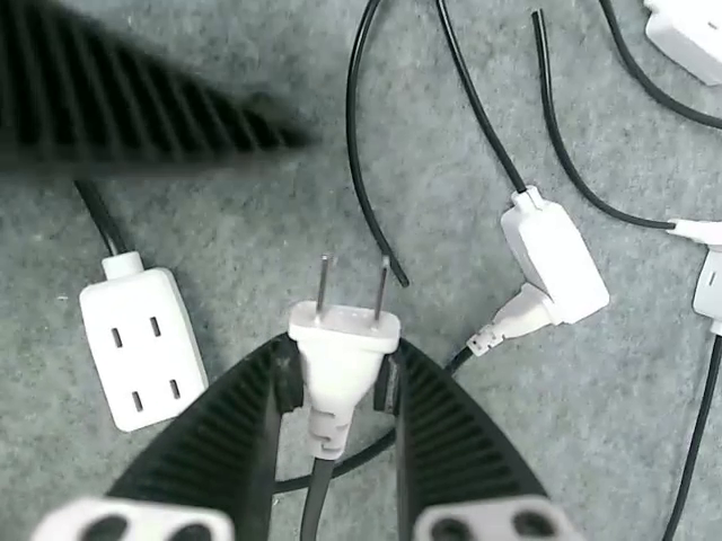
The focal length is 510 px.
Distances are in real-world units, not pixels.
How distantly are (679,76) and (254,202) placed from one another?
0.668 feet

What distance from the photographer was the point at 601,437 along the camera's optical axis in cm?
25.4

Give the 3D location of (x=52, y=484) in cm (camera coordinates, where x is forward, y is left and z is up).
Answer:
(18.3, 11.5, -7.6)

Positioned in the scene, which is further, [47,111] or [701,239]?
[701,239]

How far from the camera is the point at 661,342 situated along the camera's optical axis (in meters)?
0.257

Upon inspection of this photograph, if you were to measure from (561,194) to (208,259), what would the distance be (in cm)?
15.3

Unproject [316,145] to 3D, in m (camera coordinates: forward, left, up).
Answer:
(0.192, 0.020, 0.048)

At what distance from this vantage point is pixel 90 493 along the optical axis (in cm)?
18.8

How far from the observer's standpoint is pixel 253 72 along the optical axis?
0.181 m

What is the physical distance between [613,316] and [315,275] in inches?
5.79

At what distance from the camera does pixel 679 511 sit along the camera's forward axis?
27.7 cm

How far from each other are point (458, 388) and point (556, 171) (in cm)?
14.7

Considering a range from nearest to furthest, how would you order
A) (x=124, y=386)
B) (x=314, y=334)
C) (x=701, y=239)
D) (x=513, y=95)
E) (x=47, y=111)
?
(x=47, y=111)
(x=314, y=334)
(x=124, y=386)
(x=513, y=95)
(x=701, y=239)

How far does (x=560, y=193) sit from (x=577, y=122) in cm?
3.1

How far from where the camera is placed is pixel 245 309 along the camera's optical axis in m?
0.193

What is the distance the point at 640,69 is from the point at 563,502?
207 mm

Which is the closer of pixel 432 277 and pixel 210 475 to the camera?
pixel 210 475

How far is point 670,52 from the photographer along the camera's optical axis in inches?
9.00

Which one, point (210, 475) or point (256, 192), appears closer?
point (210, 475)

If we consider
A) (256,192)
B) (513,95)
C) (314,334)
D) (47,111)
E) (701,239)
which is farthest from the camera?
(701,239)

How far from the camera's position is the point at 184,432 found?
94 mm

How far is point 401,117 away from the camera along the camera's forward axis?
0.200 m

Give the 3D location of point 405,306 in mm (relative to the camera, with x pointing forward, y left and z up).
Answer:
(213, -15, -14)
